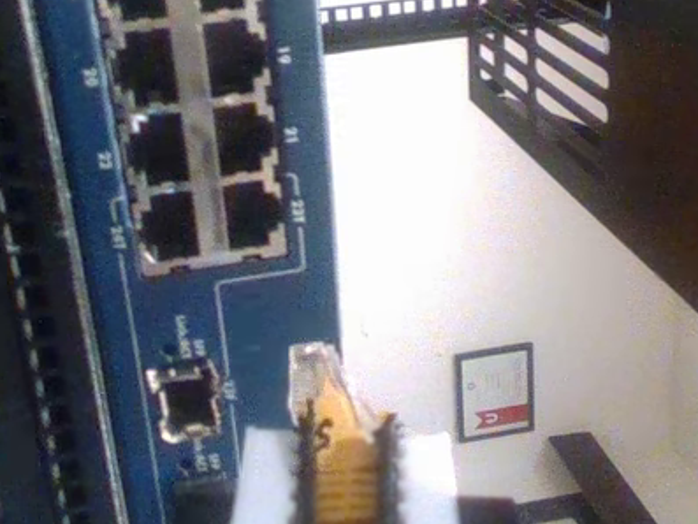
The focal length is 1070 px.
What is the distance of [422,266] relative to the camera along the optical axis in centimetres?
310.5

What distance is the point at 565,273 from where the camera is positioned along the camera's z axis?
3301 millimetres

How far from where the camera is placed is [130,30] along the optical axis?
6.60 inches

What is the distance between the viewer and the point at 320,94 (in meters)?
0.18

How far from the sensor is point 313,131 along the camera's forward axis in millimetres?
182

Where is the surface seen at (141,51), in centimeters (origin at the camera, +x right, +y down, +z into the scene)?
(-3.3, -3.3, 16.9)

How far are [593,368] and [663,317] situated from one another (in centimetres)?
29.1

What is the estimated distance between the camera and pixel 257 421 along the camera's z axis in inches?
8.04

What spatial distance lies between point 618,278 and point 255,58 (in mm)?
3353

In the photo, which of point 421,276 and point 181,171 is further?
point 421,276

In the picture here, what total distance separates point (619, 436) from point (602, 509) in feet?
0.87

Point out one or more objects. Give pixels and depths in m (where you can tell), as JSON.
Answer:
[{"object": "double port block", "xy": [178, 34], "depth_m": 0.169}, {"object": "cable", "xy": [341, 463]}, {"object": "single port", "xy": [189, 403], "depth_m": 0.199}]

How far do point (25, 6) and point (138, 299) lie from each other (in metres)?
0.06

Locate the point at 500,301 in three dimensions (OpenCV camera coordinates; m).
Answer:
(0.462, 0.121, 3.270)

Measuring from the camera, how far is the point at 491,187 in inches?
120.07

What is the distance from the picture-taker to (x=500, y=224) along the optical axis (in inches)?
122.99

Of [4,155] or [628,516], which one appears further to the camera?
[628,516]

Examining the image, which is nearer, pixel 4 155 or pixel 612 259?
pixel 4 155
